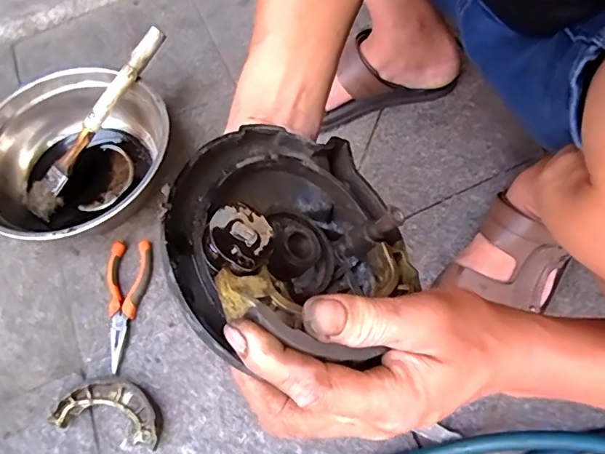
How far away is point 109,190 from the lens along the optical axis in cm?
63.6

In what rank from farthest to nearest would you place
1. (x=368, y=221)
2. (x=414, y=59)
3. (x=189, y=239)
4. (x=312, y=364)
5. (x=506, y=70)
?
(x=414, y=59), (x=506, y=70), (x=368, y=221), (x=189, y=239), (x=312, y=364)

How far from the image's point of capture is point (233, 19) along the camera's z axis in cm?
76.9

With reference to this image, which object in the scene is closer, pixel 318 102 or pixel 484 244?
pixel 318 102

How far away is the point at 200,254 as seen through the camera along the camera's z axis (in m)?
0.240

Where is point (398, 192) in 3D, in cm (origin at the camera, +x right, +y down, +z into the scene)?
(12.0, -4.3, 59.2)

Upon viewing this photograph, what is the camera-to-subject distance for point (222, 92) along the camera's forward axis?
710 mm

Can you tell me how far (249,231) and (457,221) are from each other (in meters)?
0.403

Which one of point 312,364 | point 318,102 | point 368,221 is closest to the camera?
point 312,364

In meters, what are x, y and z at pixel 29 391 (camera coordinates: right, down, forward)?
(-0.301, 0.181, 0.526)

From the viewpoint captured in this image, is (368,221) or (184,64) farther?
(184,64)

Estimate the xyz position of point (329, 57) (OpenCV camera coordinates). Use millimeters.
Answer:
(19, -119, 336)

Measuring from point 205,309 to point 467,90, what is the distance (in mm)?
530

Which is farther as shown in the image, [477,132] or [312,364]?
[477,132]

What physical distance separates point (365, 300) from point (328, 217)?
0.103 meters

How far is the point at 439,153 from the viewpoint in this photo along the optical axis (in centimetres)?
60.8

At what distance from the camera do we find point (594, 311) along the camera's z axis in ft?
1.660

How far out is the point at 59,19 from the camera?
78.7 centimetres

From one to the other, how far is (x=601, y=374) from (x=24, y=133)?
705mm

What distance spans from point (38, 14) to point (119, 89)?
1.000 feet

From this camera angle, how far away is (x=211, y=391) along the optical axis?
51.4 centimetres

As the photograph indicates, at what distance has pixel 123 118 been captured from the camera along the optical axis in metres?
0.648

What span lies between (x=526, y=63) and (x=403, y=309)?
0.239m
